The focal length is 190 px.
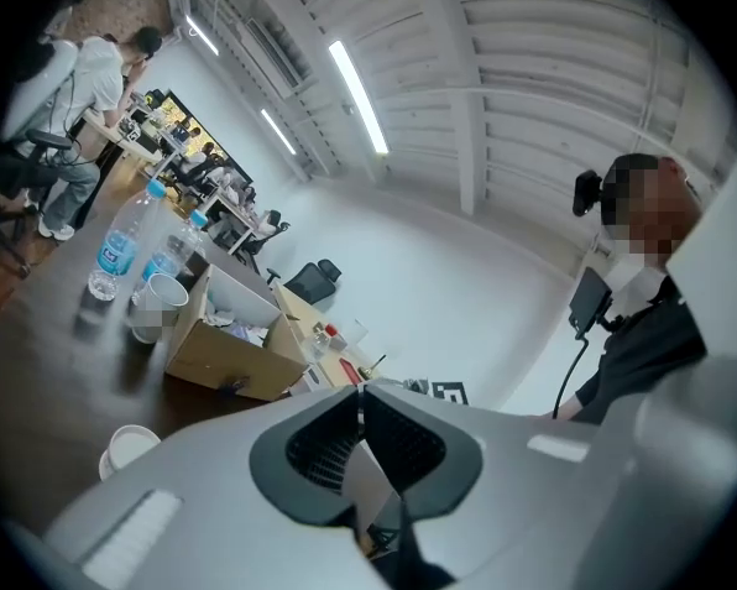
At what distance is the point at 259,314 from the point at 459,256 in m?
1.86

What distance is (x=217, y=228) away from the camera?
7.904 feet

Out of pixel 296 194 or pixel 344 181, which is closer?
pixel 344 181

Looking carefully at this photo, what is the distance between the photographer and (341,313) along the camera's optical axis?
6.697ft

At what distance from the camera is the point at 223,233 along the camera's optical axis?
251.9 cm

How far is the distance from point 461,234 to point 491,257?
0.43 meters

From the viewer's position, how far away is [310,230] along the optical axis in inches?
117.69

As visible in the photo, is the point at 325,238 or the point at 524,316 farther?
the point at 325,238

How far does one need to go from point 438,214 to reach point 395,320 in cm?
142.1

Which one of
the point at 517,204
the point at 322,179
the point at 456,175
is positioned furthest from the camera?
the point at 322,179

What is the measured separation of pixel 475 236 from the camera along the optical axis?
5.941ft

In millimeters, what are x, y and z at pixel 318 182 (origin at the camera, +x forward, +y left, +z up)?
(3798, 1117, 2559)

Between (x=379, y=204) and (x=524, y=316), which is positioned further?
(x=379, y=204)

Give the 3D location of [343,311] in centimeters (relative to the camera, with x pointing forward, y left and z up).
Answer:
(205.1, 28.1, -17.8)

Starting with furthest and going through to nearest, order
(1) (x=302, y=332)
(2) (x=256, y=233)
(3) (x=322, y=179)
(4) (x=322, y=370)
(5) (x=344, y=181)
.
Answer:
(3) (x=322, y=179)
(5) (x=344, y=181)
(2) (x=256, y=233)
(1) (x=302, y=332)
(4) (x=322, y=370)

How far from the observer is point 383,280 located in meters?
2.02

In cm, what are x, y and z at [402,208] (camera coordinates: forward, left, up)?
(240.2, -46.5, 117.8)

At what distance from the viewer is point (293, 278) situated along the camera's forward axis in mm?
2118

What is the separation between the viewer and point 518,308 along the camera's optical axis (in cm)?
136.3

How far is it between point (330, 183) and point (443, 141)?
99.94 inches

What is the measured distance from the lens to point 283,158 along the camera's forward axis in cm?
375.0

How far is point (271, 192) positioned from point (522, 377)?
558.9 cm

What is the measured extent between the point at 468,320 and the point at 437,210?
1.40 m
